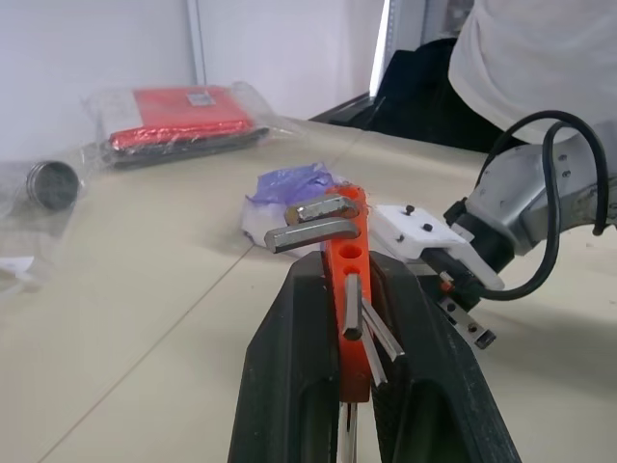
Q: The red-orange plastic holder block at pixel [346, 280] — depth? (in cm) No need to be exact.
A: About 8 cm.
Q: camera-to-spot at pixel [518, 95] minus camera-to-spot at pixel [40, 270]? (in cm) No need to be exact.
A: About 23 cm.
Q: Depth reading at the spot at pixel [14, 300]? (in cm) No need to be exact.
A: About 31 cm.
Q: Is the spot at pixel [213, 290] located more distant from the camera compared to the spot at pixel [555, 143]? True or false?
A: True.
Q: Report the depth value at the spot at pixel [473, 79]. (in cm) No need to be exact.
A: About 62 cm.
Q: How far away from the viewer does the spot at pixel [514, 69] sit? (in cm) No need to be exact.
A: About 56 cm.
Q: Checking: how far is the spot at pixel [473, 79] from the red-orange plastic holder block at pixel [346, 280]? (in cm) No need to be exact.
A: About 66 cm.
